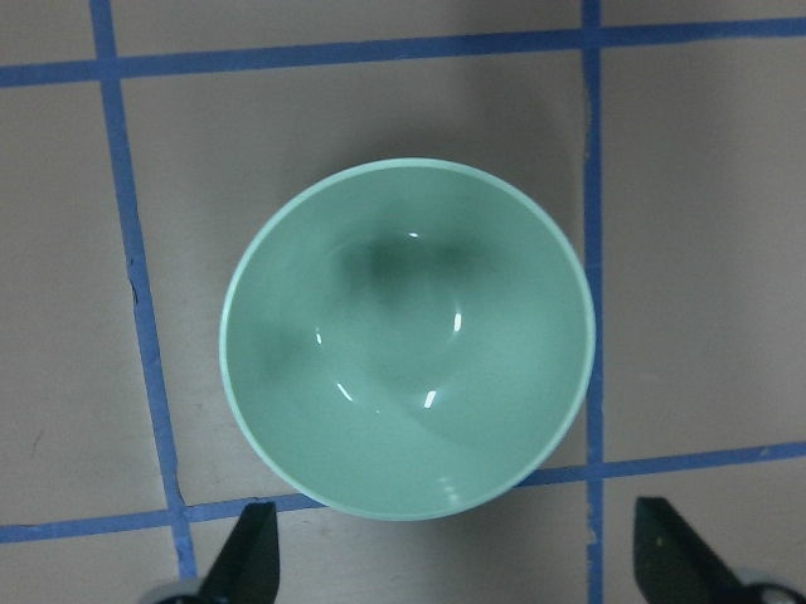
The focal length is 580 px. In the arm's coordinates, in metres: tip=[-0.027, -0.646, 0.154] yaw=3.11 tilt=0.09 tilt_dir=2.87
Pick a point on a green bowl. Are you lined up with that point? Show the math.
Green bowl: pixel (407, 324)
Going straight down, the gripper lands at: (407, 374)
Gap right in the picture ~ 0.000 m
Gap up in the picture ~ 0.027 m
Picture right, in the arm's axes = (cos(yaw), sin(yaw)) = (cos(3.11), sin(3.11)) = (-1.000, 0.032)
Picture up, in the arm's axes = (-sin(yaw), cos(yaw)) = (-0.032, -1.000)
Move = gap right * picture right + gap up * picture up = 0.000 * (-1.000, 0.032) + 0.027 * (-0.032, -1.000) = (-0.001, -0.027) m
Goal = tip + move = (-0.027, -0.646) + (-0.001, -0.027) = (-0.028, -0.673) m
Distance to move = sqrt((-0.001)**2 + (-0.027)**2) = 0.027 m
Lined up (within 0.02 m)? 0.027 >= 0.02, so no
